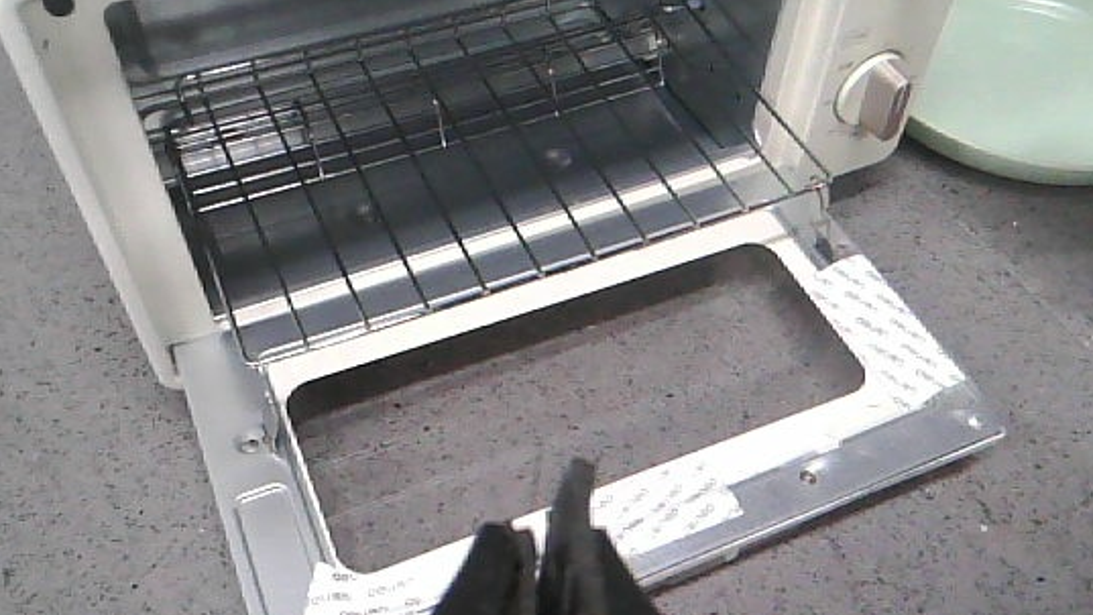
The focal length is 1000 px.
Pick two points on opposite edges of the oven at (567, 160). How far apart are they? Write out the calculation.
Real size: about 35.6 cm
Opposite edges: (135, 330), (946, 12)
Size in pixels = sqrt((946 - 135)^2 + (330 - 12)^2) = 871 px
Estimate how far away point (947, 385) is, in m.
0.396
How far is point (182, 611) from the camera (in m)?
0.369
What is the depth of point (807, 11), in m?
0.410
